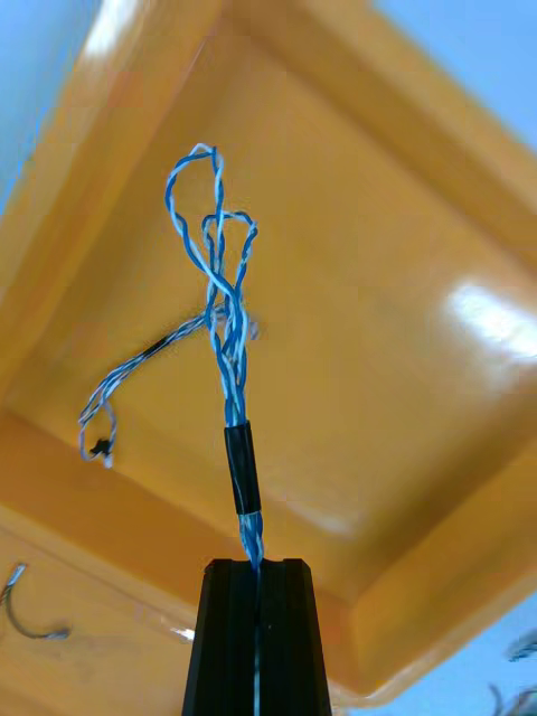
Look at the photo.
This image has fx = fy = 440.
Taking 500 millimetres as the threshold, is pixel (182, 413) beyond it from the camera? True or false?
false
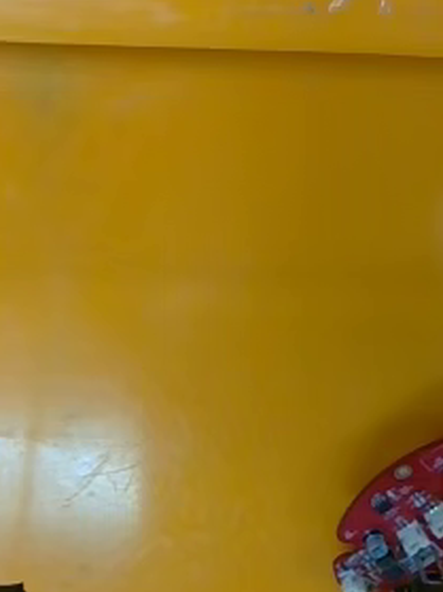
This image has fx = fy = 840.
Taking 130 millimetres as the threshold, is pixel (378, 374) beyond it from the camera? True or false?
true
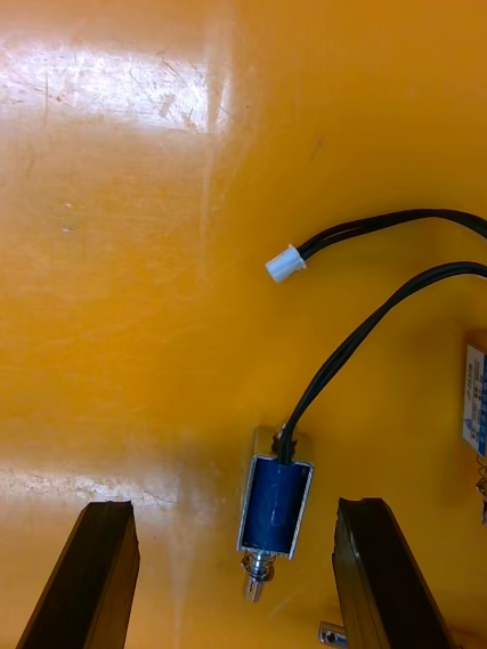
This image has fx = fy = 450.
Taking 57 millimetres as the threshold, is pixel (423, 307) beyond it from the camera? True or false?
true
